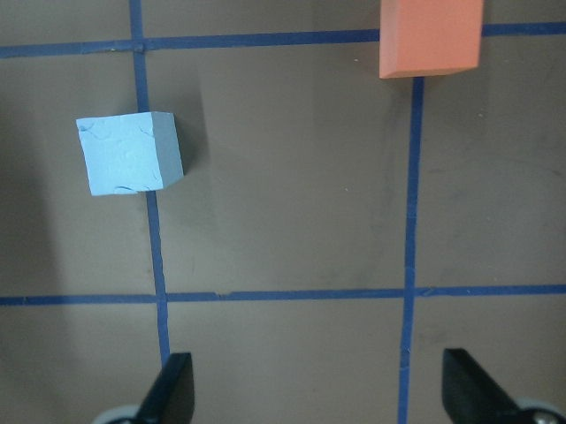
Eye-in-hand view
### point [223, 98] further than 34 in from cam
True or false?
False.

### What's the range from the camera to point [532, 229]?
15.0 in.

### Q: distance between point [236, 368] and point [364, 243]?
7.3 in.

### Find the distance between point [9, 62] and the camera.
14.2 in.

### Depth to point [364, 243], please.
15.3 in.

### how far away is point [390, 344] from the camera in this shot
16.2 in.

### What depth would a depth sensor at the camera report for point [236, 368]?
16.6 in.

